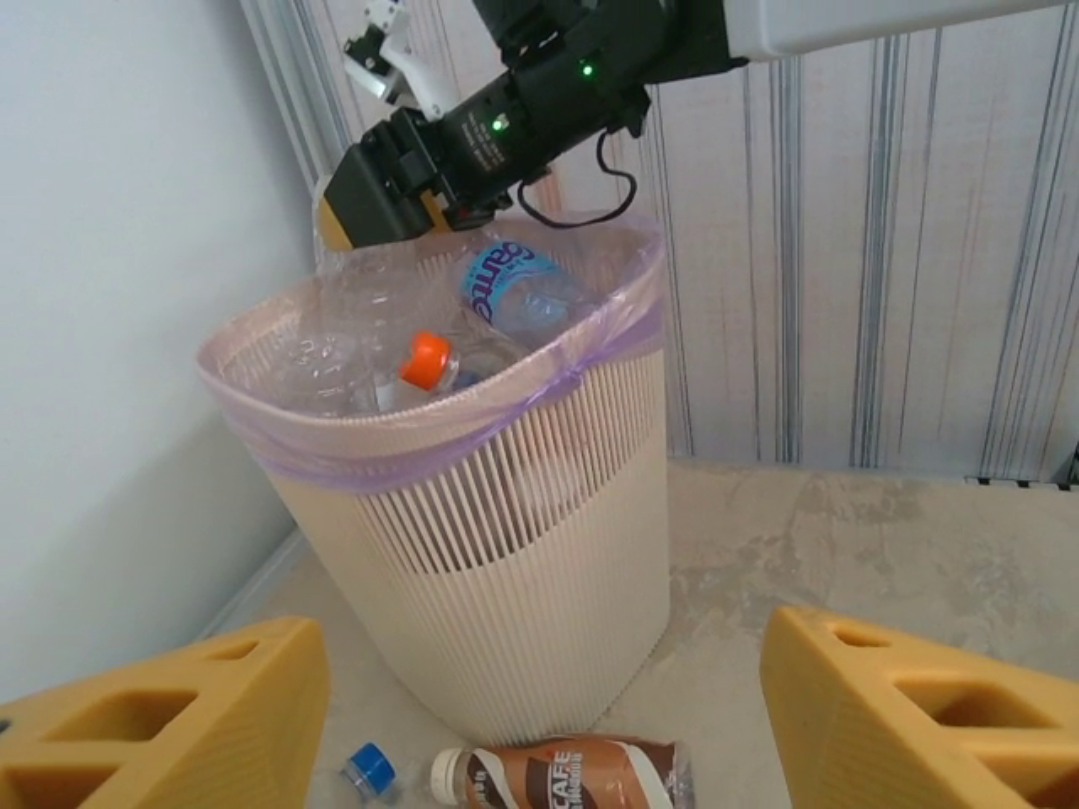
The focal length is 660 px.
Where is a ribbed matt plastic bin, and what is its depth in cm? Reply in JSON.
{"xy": [484, 523], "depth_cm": 33.1}
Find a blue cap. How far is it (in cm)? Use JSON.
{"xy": [368, 762], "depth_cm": 43.1}
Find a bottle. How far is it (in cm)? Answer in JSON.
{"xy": [567, 771], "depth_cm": 38.1}
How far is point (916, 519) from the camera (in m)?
0.558
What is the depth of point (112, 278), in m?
0.586
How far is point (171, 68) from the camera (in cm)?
62.6
